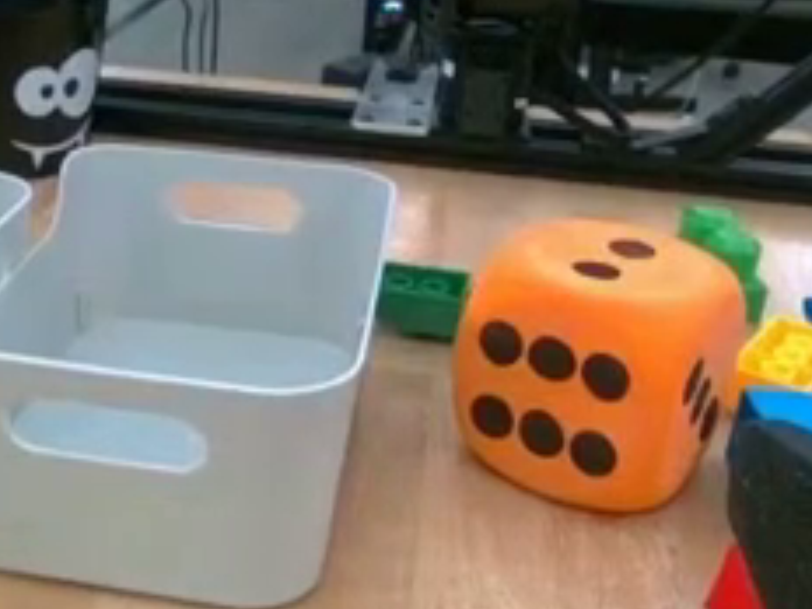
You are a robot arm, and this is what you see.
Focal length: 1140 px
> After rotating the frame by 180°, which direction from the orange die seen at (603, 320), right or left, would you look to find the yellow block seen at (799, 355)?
left
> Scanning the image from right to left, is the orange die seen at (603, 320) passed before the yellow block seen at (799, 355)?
no
